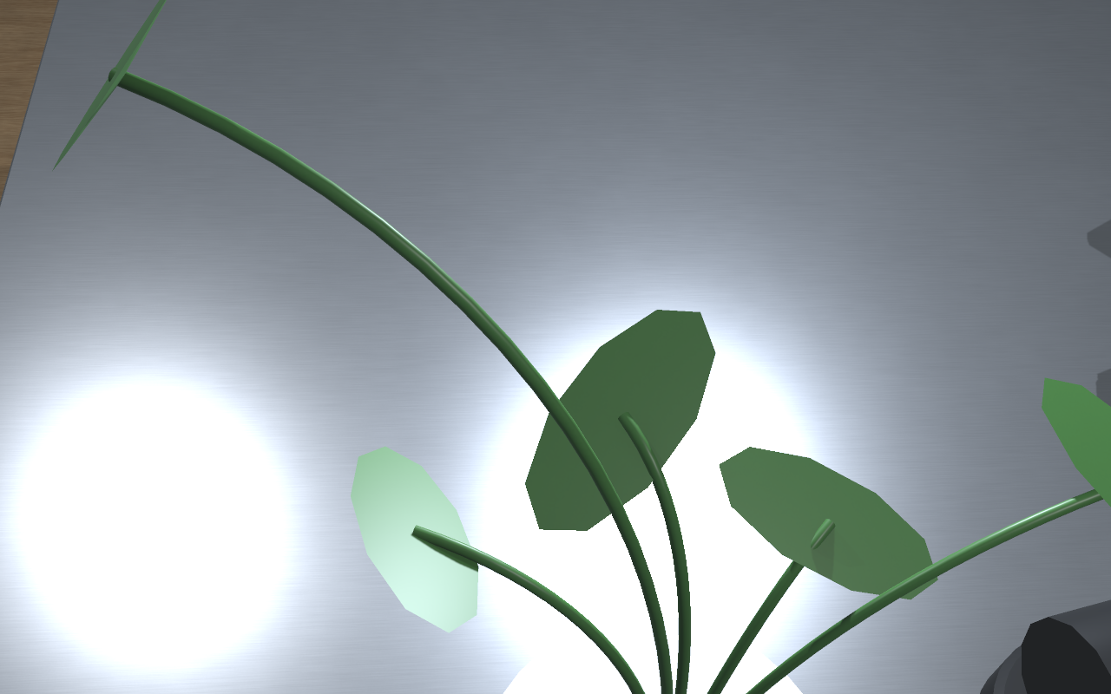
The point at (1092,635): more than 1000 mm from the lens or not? no
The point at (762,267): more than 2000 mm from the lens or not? no
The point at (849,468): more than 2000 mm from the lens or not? no
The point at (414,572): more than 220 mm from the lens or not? yes
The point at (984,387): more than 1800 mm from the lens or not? no
